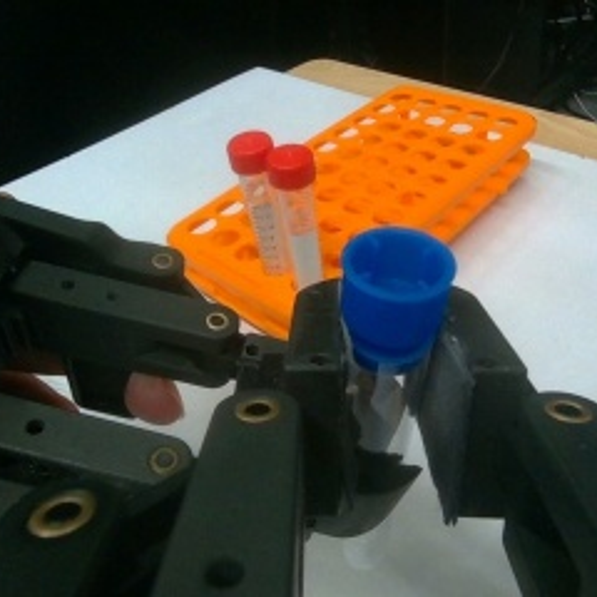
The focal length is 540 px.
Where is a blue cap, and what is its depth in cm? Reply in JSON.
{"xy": [399, 264], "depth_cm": 7.4}
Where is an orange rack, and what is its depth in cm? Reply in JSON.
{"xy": [421, 155], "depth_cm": 36.0}
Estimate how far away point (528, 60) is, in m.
1.51
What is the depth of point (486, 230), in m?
0.37
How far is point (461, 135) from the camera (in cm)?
36.8
